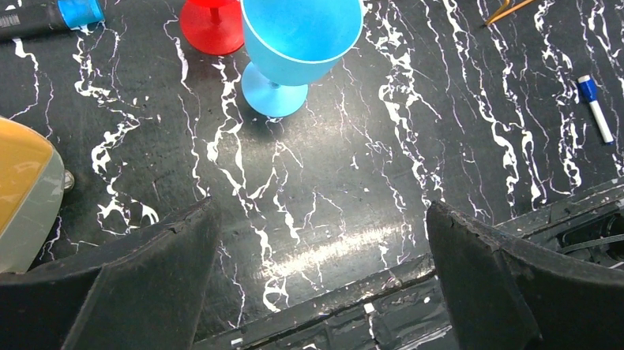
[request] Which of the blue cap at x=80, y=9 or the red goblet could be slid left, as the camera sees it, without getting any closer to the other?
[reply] The blue cap.
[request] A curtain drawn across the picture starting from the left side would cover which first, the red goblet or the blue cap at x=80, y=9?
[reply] The blue cap.
